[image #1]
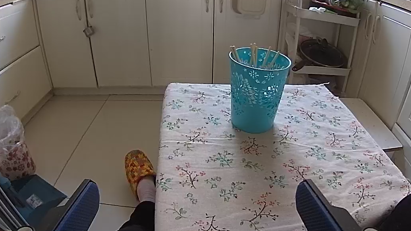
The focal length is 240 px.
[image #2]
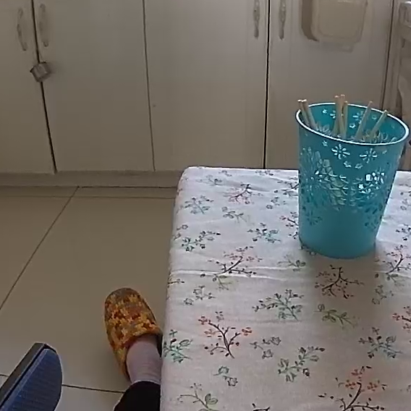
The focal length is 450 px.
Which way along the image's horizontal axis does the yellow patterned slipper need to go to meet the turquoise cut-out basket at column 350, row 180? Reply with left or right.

right

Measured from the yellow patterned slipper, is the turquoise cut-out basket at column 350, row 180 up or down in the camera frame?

up

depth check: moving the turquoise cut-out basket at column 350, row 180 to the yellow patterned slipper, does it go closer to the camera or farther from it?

farther

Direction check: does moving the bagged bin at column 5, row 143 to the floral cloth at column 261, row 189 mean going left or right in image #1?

right

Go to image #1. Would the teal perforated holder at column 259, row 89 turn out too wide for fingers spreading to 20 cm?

no

